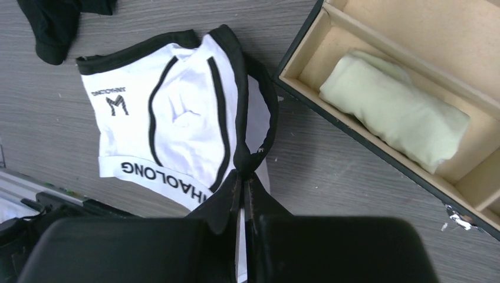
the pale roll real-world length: 3.8 inches
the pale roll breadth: 1.6 inches
